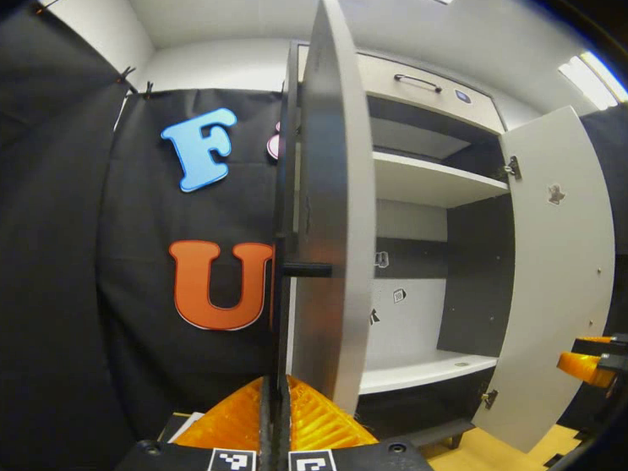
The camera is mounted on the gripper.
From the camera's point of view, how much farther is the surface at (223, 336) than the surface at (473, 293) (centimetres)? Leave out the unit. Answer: 9.7
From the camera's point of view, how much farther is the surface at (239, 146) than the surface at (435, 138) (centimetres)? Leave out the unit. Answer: 23.3
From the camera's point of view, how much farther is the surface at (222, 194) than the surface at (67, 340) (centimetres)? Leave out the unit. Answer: 38.1
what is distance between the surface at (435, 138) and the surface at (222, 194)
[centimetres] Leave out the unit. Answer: 61.6
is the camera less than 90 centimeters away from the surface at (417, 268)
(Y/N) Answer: Y
